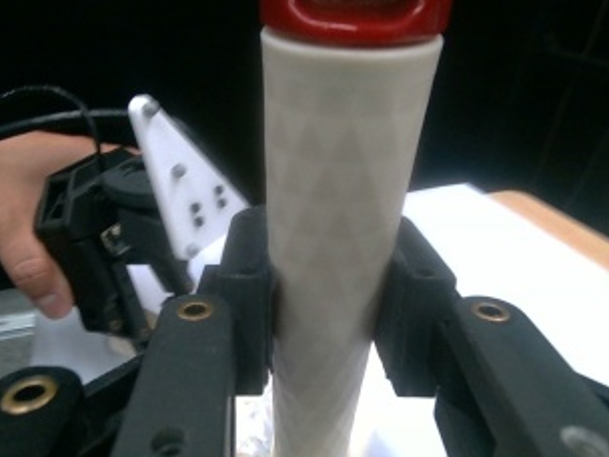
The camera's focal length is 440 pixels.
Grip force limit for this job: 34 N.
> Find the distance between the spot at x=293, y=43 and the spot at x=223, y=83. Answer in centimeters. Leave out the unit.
94.0
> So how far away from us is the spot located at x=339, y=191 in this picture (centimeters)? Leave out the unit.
7.0
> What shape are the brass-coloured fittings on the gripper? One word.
Round
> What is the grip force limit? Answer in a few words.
34 N
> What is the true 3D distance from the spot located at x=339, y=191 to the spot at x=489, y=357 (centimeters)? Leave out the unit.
3.2
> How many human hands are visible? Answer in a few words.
One hand
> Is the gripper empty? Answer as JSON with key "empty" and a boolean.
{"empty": false}
